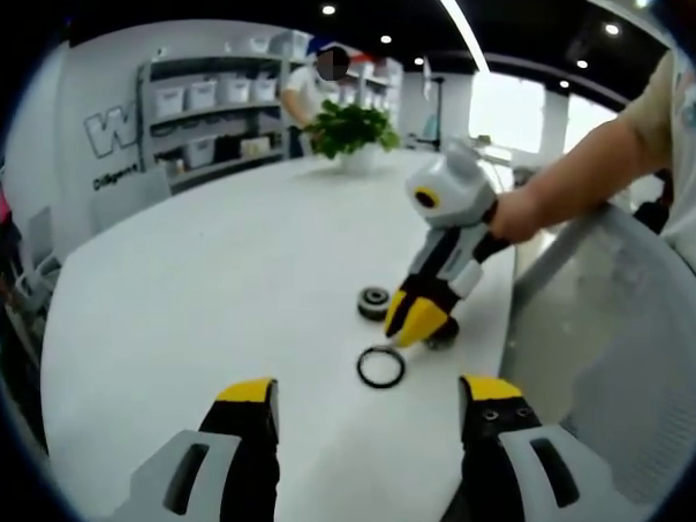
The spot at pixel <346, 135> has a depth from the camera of 0.81m.
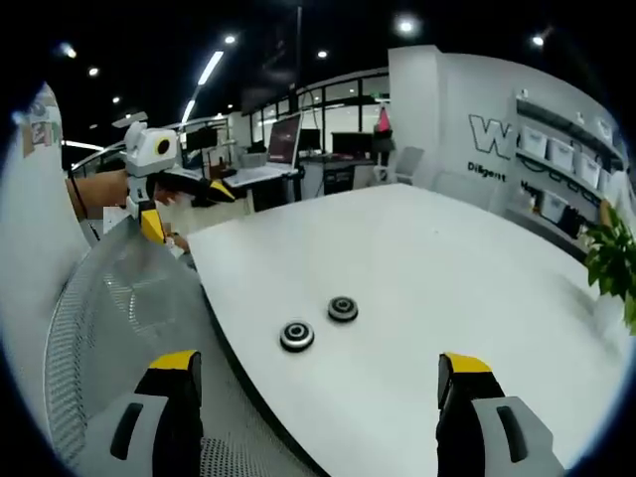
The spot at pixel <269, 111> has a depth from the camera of 4.29m.
